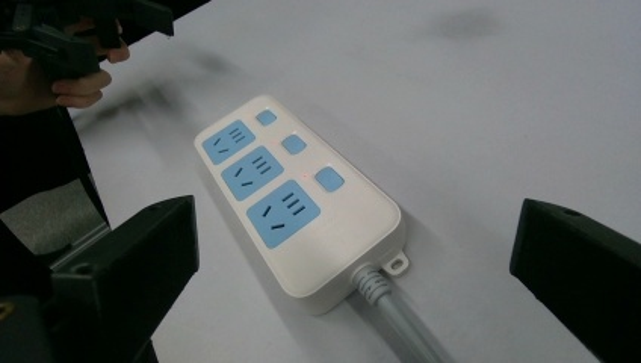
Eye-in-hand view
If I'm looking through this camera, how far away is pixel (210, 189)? Around 256 millimeters.
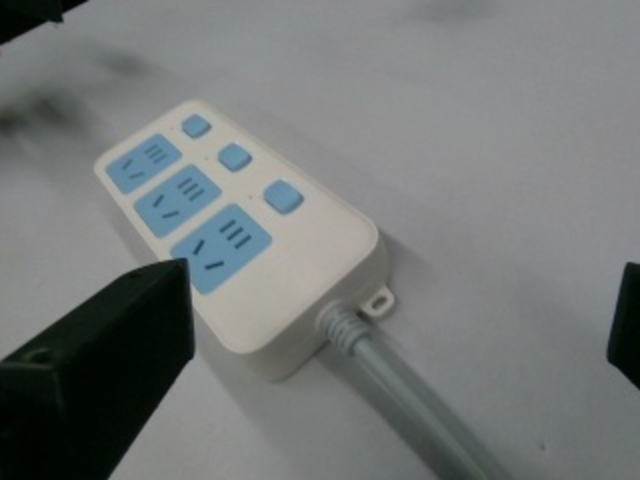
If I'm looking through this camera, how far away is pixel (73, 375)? Around 61 millimeters.
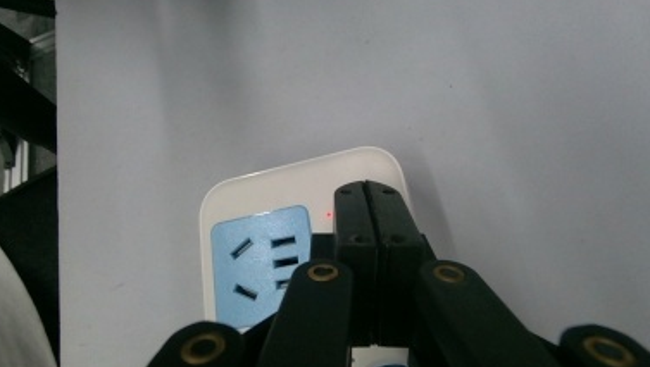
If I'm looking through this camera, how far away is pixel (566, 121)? Around 134 millimeters.
